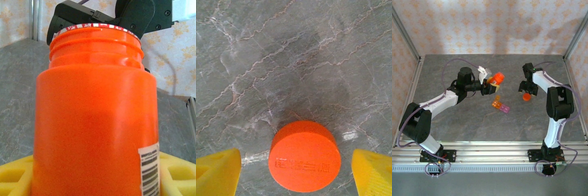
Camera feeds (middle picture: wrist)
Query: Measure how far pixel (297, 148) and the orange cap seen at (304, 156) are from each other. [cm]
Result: That's roughly 0.8 cm.
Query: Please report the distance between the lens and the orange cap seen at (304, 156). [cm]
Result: 11.0 cm.
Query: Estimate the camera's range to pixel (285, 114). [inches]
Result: Depth: 4.7 in.
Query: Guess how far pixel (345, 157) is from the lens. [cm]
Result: Roughly 12.9 cm.
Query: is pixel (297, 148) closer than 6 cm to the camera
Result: nope
